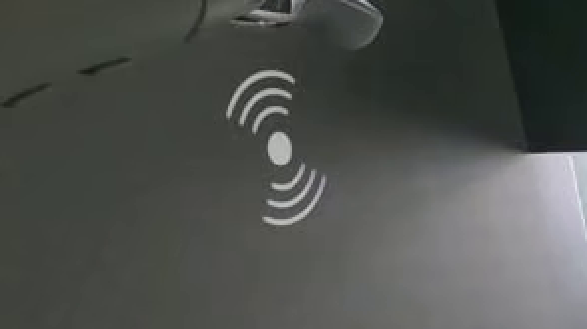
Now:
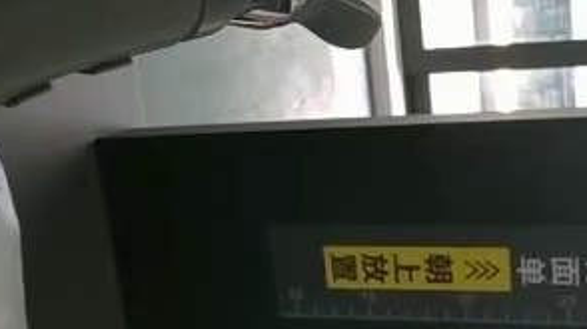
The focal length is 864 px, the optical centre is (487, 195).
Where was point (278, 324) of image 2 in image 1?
out of view
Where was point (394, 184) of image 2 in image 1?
out of view
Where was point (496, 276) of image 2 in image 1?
out of view
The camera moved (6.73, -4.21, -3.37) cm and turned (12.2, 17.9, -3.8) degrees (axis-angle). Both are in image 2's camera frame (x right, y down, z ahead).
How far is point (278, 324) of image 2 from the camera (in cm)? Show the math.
Match in image 1: out of view, so can't triangulate
Depth by eye ≈ 41.8 cm
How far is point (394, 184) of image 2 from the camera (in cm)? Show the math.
Match in image 1: out of view, so can't triangulate
Depth by eye ≈ 39.0 cm
